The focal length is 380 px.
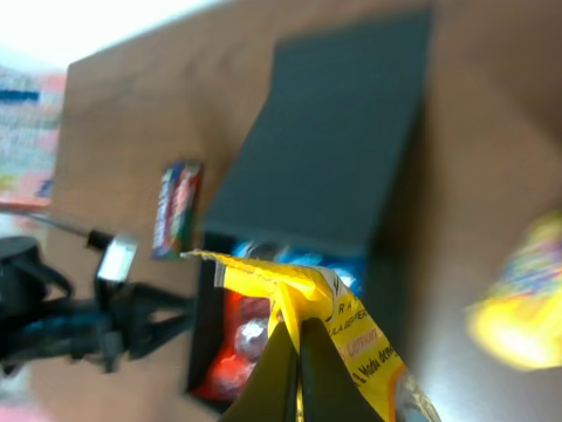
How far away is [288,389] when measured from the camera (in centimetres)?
6.7

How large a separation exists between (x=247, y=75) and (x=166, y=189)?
0.667ft

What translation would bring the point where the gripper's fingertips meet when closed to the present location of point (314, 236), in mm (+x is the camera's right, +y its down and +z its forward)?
(25, -14, 220)

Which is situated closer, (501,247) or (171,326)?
(501,247)

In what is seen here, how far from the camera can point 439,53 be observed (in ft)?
1.096

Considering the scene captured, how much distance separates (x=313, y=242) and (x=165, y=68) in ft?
1.560

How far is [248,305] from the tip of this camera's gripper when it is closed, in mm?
337

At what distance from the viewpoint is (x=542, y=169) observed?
10.83 inches

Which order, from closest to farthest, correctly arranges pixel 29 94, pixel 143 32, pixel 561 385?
pixel 561 385 → pixel 143 32 → pixel 29 94

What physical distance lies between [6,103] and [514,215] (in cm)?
124.7

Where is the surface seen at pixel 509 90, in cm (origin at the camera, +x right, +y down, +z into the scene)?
(18.2, -9.5, 29.4)

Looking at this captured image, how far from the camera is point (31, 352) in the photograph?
36.9cm

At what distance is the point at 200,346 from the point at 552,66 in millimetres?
413

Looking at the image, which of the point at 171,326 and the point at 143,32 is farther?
the point at 143,32

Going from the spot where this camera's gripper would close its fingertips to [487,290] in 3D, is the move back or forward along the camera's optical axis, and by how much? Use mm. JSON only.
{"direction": "forward", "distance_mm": 199}

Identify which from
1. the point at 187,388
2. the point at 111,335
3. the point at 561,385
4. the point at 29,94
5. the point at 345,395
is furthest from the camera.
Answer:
the point at 29,94

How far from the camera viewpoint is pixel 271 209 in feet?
1.180

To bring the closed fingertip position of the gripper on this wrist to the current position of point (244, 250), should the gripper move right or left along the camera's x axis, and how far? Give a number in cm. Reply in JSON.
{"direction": "left", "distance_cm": 4.1}

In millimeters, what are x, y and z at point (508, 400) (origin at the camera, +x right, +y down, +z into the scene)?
(172, 143, 279)

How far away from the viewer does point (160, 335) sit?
41.4cm

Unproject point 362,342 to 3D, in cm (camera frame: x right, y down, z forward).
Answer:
(2.3, 3.7, 10.7)

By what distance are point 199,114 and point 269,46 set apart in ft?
0.499

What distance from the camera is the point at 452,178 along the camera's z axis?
1.046 feet

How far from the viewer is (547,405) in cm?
26.2

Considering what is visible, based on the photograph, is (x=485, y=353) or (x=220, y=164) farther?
(x=220, y=164)

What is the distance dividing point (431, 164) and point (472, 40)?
11.0 cm

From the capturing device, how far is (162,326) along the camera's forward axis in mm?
420
